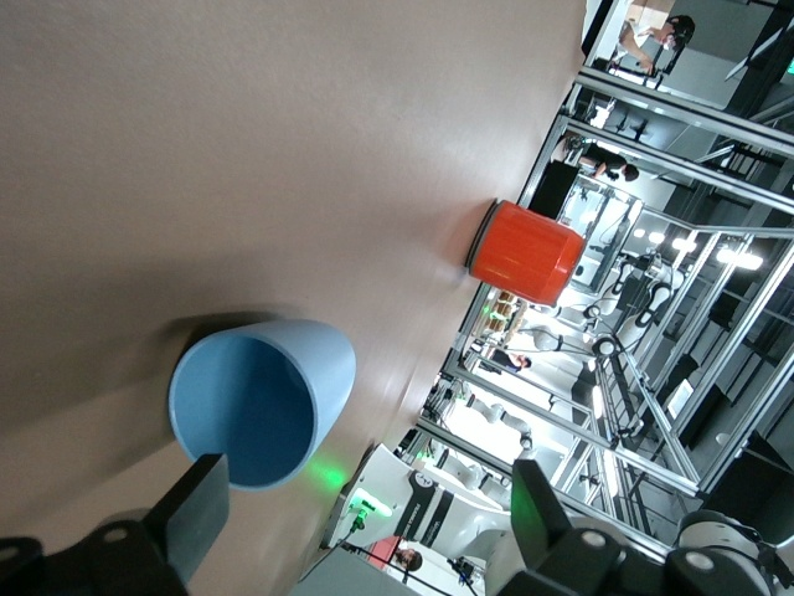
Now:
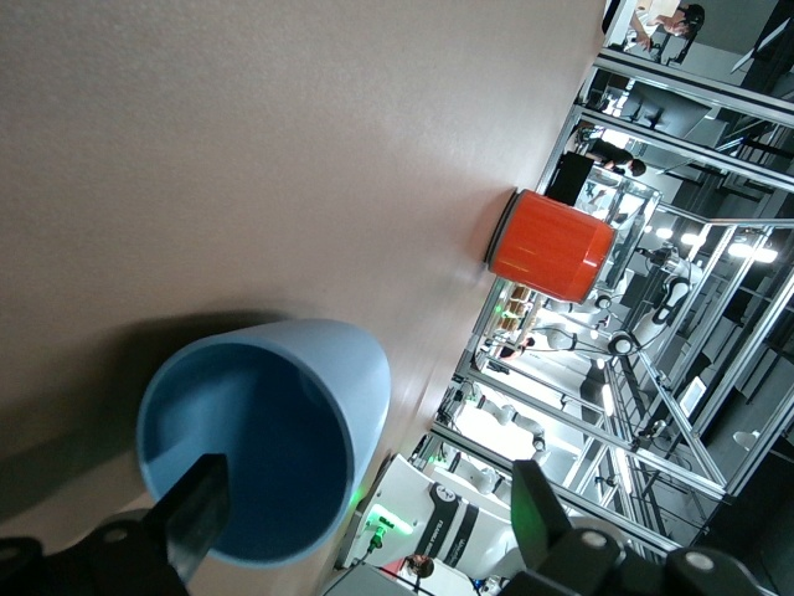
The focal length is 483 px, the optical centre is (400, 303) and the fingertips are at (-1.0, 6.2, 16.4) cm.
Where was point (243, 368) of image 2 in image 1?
[243, 355]
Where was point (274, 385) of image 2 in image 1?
[266, 369]
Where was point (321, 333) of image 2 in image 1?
[300, 330]
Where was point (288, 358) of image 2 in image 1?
[274, 347]
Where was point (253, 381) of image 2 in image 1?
[250, 365]
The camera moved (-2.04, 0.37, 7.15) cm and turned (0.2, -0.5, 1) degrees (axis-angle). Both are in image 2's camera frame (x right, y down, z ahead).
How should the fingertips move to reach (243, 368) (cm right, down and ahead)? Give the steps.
In image 1: (243, 355)
Lens distortion: small
Corrected for the turn = (243, 355) rotated by (-0.2, 0.5, -1) degrees = (249, 359)
Parallax in y = 359 - 368 = -9 px, too small to triangulate
Depth by eye ≈ 20.0 cm
Right of the camera = (x - centre x) × depth / focal length = (243 - 400) × 20.0 / 483 = -6.5 cm
Down from the camera = (y - centre y) × depth / focal length = (368 - 303) × 20.0 / 483 = 2.7 cm
From the fingertips = (right, down, depth) - fingertips = (-6.5, 2.7, 20.0) - (-1.0, 6.2, 16.4) = (-5.5, -3.5, 3.6) cm
Between the fingers? no
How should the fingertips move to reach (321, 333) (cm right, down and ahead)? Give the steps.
In image 1: (300, 330)
Lens distortion: small
Corrected for the turn = (300, 330) rotated by (-0.2, 0.5, -1) degrees = (305, 333)
Parallax in x = 305 - 321 = -16 px
Pixels from centre = 305 - 400 = -95 px
Depth = (focal length × move right - pixels from centre × move ahead) / parallax = (483 × (-2.04) - (-95) × 7.15) / (-16) = (-985.32 - (-679.25)) / (-16) = -306.07 / (-16) = 19.1 cm
Right of the camera = (x - centre x) × depth / focal length = (321 - 400) × 19.1 / 483 = -3.1 cm
Down from the camera = (y - centre y) × depth / focal length = (333 - 303) × 19.1 / 483 = 1.2 cm
From the fingertips = (right, down, depth) - fingertips = (-3.1, 1.2, 19.1) - (-1.0, 6.2, 16.4) = (-2.1, -5.0, 2.7) cm
Between the fingers? no
